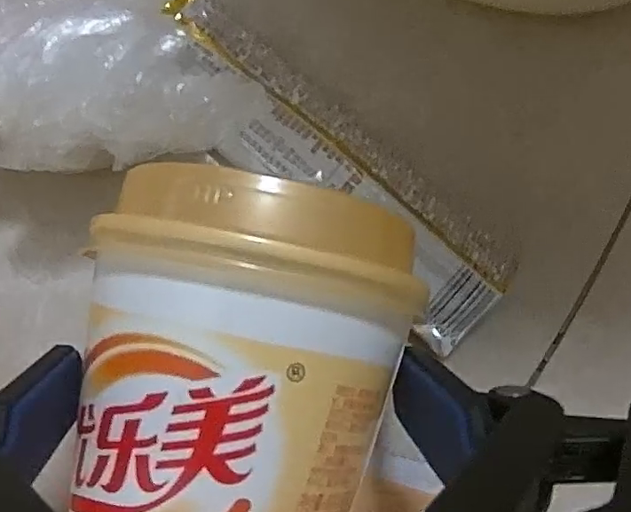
Prompt: please estimate depth for the spot at <117, 381>
Response: 12.5 centimetres

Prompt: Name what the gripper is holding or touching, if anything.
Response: A cup with a lid

Prompt: Tell me how far into the scene the spot at <361, 231> sits, measured from the camera.
Response: 12.6 centimetres

Prompt: Which is nearer in depth, the spot at <542, 107> or the spot at <139, 360>?
Response: the spot at <139, 360>

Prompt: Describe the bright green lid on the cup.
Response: The lid is tan, not green.

Prompt: From this vantage point, how far off is the milk-tea cup at <248, 342>?
Response: 12.0 centimetres

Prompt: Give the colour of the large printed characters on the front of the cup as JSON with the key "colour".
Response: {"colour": "red"}

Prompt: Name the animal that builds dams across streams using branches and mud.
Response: The beaver builds dams from branches and mud.

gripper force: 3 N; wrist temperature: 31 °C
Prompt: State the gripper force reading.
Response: 3 N

